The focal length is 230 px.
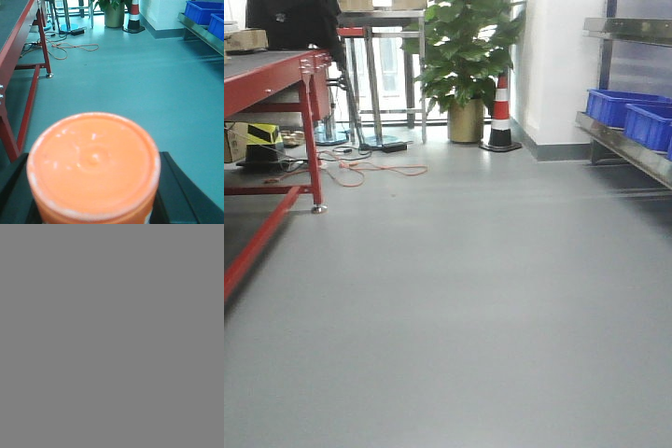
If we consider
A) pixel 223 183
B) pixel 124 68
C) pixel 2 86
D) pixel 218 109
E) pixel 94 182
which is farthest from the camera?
pixel 124 68

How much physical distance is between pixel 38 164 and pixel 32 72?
7.305 feet

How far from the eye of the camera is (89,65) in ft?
7.440

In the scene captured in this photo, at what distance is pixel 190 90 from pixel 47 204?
206.3cm

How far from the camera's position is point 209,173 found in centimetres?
141.9

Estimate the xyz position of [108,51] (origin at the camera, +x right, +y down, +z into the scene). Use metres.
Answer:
(-0.043, -0.664, 2.497)

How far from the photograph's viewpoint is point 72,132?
0.096 meters

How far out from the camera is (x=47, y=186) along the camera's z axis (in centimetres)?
8.0

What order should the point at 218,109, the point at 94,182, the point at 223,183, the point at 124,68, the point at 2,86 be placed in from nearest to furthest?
the point at 94,182 < the point at 2,86 < the point at 223,183 < the point at 218,109 < the point at 124,68

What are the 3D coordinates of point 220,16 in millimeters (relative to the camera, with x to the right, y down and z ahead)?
(937, -831, 2058)

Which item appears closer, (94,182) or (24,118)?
(94,182)

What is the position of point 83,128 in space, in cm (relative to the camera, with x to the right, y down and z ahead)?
(-1.2, 0.7, 9.8)

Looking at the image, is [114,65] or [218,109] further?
[114,65]

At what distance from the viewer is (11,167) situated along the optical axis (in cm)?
10.2

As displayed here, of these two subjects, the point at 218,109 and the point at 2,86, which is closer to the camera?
the point at 2,86

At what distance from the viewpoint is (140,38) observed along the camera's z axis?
9.017 ft

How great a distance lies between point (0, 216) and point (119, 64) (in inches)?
90.07

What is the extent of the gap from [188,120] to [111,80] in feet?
2.445

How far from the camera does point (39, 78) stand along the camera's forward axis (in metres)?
2.076

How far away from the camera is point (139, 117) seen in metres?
1.740

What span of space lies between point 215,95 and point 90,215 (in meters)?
2.091

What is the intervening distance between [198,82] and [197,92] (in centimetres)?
15.9

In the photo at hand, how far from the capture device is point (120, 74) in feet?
7.107
